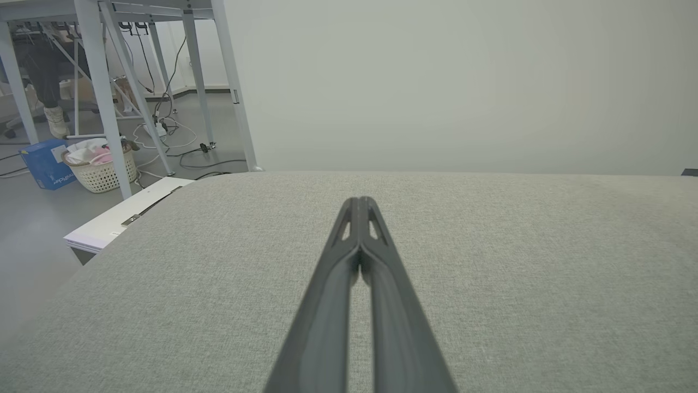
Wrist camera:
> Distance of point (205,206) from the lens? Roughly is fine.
40 cm
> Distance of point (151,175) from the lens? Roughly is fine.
129 cm
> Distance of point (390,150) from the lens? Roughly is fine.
70 cm
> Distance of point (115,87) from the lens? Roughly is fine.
213 cm
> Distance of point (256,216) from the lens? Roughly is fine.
36 cm
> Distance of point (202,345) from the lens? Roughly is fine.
21 cm
